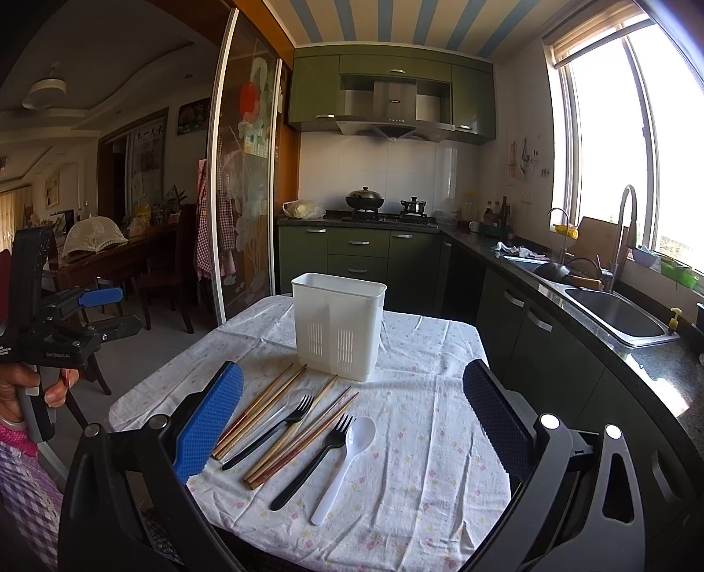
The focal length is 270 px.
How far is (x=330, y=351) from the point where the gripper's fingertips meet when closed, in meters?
0.316

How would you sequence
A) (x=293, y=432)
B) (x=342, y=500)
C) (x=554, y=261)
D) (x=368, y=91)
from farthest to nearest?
(x=368, y=91) > (x=554, y=261) > (x=293, y=432) > (x=342, y=500)

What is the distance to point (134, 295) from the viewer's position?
2395mm

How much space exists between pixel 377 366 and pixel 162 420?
44.3 centimetres

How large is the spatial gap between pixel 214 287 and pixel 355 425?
47.25 inches

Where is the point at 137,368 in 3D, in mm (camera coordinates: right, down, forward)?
(-1403, 518, 1336)

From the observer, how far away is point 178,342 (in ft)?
5.548

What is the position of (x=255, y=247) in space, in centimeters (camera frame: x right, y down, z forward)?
(-64.4, -30.0, 177.2)

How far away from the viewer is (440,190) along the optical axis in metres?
2.354

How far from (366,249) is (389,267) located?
0.230m

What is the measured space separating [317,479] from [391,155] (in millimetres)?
2545

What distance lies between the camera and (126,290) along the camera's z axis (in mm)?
2310

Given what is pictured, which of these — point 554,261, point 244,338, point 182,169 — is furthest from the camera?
point 182,169

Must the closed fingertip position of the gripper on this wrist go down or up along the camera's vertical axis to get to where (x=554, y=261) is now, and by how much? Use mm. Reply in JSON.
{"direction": "up", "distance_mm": 193}

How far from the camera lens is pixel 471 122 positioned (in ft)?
5.772

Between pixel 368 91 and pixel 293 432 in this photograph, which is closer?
pixel 293 432

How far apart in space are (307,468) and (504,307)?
91.5 cm

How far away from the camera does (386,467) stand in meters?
0.277

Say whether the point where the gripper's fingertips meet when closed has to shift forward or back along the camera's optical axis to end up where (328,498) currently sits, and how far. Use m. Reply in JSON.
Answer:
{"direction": "forward", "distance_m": 0.100}

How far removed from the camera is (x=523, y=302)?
76.6 cm

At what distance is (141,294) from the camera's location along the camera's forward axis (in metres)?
1.773

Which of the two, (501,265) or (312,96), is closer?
(501,265)

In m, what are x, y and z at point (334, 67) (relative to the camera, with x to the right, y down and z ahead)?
(-0.126, -1.864, 1.696)

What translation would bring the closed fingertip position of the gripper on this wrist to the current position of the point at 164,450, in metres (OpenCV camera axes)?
(-0.056, 0.011, -0.073)

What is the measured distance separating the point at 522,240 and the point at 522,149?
0.693 metres

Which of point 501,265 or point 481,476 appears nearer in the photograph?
point 481,476

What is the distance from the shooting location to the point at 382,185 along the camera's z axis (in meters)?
2.389
